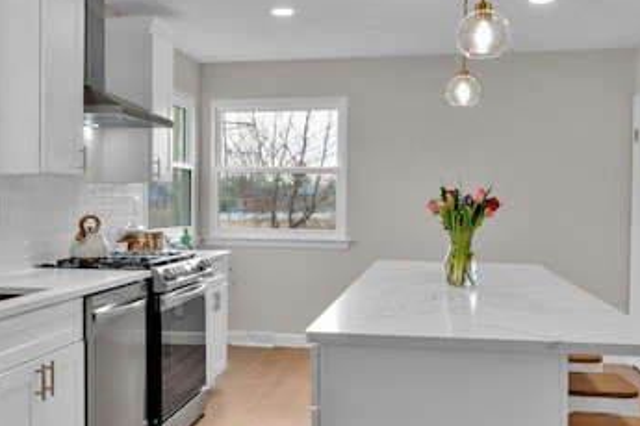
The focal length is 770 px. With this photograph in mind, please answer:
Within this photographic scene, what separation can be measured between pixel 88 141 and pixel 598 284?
4.11 meters

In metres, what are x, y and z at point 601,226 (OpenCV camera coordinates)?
(2.19, 0.10, 6.21)

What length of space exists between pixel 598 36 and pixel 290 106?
8.09ft

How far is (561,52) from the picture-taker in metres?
6.21

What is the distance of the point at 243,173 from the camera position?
6690mm

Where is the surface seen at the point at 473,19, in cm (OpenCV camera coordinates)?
(52, -66, 261)

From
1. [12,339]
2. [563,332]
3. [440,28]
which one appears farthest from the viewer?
[440,28]

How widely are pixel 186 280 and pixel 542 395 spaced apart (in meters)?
2.37

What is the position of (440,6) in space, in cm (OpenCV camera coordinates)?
(74, -128, 475)

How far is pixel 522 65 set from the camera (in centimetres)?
624

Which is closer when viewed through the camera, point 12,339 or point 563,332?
point 563,332

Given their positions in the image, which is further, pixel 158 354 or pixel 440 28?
pixel 440 28

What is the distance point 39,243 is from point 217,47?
8.70ft

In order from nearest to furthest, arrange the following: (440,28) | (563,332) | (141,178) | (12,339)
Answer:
1. (563,332)
2. (12,339)
3. (141,178)
4. (440,28)

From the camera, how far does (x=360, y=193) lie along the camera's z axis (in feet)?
21.3

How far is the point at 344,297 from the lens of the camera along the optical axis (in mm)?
2847

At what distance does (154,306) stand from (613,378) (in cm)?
206

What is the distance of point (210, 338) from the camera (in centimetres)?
484

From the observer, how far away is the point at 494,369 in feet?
7.00

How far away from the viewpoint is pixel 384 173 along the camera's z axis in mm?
6442

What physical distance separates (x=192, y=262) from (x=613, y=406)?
232 centimetres

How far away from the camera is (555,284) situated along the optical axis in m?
3.37

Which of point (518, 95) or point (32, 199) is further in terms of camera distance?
point (518, 95)
